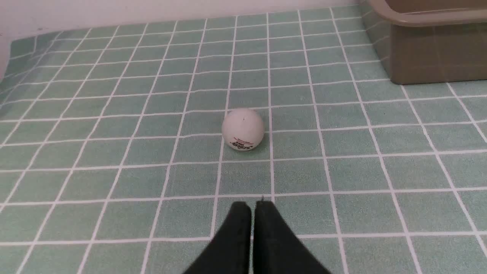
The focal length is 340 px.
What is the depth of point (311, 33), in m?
0.501
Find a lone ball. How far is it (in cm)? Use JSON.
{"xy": [243, 129], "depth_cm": 30.9}
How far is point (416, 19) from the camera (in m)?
0.318
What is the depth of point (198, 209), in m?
0.291
